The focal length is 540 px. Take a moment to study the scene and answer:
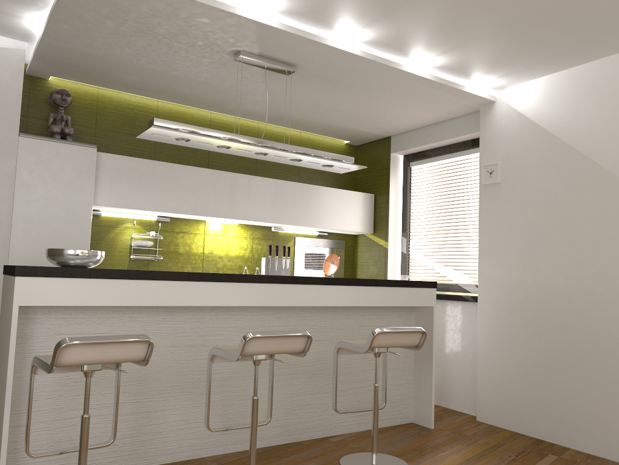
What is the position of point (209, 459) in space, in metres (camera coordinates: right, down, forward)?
(-0.61, 1.38, 3.27)

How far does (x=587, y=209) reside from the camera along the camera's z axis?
380 cm

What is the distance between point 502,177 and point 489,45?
1.17 m

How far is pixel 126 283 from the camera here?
2.90 m

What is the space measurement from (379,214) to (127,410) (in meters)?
3.50

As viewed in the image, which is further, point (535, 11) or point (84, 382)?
point (535, 11)

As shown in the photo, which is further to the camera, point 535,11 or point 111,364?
point 535,11

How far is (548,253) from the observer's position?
13.2 ft

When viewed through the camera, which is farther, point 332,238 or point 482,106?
point 332,238

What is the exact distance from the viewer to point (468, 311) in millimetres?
4735

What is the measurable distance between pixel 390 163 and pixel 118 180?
2806 millimetres

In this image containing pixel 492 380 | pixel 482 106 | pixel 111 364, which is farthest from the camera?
pixel 482 106

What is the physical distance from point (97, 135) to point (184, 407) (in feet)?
8.36

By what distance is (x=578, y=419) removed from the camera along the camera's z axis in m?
3.74

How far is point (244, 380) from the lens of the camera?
3.49 metres

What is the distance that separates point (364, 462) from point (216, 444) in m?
0.93

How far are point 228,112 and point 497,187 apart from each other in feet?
8.40

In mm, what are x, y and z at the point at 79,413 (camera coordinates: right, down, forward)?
(-1256, 988, 2926)

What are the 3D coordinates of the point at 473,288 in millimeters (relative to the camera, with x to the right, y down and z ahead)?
(1500, 511, 4898)

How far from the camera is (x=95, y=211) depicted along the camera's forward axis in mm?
4527

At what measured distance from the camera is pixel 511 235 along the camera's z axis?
431 cm

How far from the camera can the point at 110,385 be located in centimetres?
302

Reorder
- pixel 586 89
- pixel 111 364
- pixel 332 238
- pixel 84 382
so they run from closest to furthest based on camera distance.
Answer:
pixel 111 364 < pixel 84 382 < pixel 586 89 < pixel 332 238
